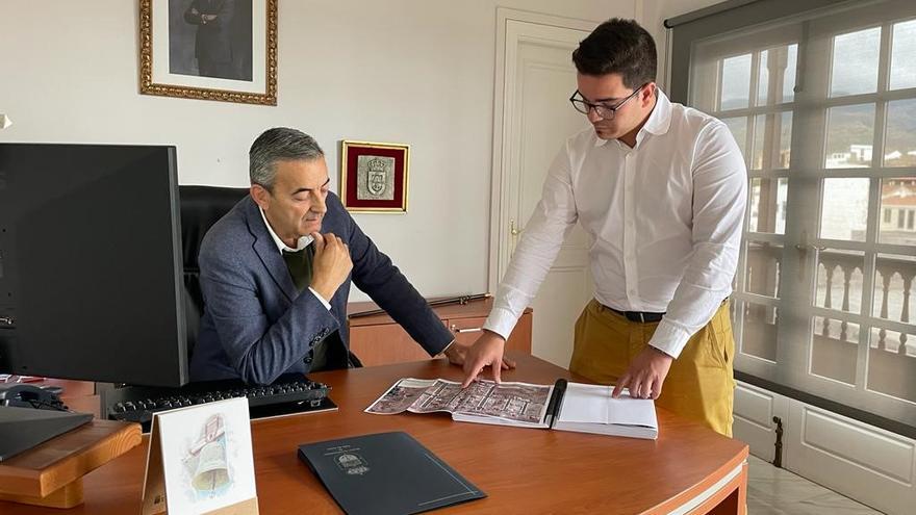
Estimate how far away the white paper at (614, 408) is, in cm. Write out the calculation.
Opposite edges: (561, 402), (655, 408)
True size ≈ 18.8 cm
Apparent size = √((655 − 561)² + (408 − 402)²) = 94 px
Focal length ≈ 720 px
Distance from the camera = focal length × true size / apparent size = 720 × 18.8 / 94 = 144.0 cm
